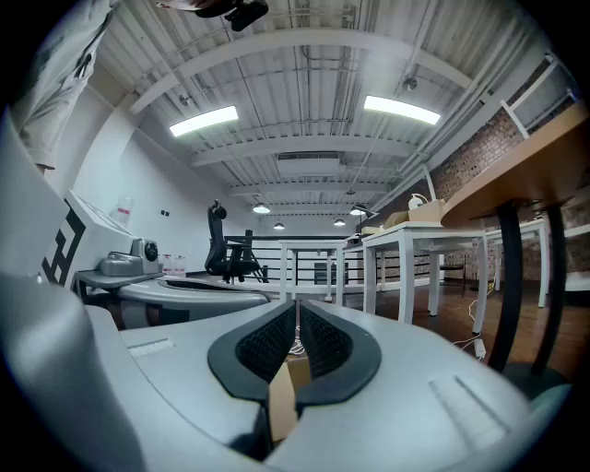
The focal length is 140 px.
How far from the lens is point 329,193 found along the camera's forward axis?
521.5 cm

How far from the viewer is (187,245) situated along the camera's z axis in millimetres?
2937

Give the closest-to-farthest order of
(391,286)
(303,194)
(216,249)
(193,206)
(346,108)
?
(216,249)
(346,108)
(391,286)
(193,206)
(303,194)

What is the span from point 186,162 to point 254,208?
2306 millimetres

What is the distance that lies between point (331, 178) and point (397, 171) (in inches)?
77.45

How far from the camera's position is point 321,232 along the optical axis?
5.813 m

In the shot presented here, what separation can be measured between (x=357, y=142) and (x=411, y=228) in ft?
8.958

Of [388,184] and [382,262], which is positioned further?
[388,184]

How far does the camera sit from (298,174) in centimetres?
344.6

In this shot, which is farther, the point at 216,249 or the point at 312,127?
the point at 312,127

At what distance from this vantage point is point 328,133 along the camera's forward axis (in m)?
2.454

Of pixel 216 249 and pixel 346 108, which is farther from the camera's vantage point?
pixel 346 108

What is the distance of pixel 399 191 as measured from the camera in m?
3.575

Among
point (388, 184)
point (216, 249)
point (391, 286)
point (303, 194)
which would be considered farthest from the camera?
point (303, 194)

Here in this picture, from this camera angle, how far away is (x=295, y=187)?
177.07 inches

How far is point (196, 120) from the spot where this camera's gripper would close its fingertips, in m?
2.528

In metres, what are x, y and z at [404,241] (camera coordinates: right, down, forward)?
(0.514, 0.039, 0.561)

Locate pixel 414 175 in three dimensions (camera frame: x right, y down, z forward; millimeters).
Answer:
(3035, -1469, 2767)

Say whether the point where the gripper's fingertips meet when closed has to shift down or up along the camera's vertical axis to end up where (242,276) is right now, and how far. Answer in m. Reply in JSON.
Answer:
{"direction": "down", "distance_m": 0.440}

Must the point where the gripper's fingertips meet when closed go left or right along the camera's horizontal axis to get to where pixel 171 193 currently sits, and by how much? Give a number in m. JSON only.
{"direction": "left", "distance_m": 2.814}

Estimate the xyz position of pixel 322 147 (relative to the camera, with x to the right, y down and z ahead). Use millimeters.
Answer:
(531, -1714, 2521)

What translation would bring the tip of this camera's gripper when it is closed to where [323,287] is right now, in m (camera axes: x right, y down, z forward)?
(0.474, 0.878, 2.159)

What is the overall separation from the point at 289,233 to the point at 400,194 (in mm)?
4387

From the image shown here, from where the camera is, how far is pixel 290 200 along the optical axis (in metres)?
5.789

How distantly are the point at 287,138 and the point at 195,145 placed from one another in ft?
7.133

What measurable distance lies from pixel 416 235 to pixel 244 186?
5.142m

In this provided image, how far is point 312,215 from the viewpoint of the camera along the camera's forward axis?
5.951 m
